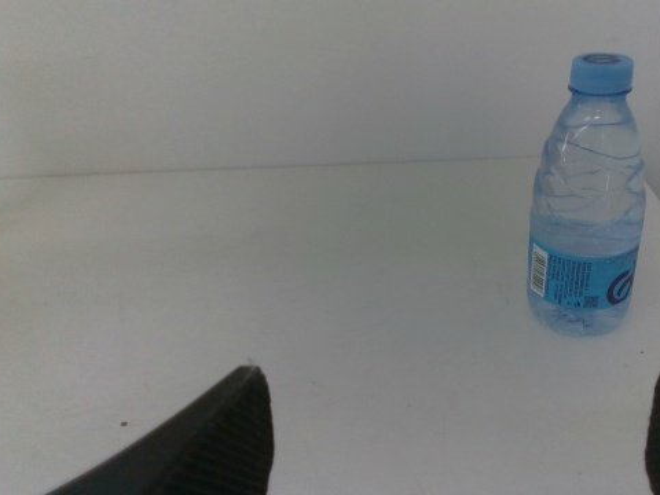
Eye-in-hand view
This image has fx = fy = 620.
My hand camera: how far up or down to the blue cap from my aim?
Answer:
up: 49 millimetres
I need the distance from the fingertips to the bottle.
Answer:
249 millimetres
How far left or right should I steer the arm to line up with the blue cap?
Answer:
right: 79 millimetres
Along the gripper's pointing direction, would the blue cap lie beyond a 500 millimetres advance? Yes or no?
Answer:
no
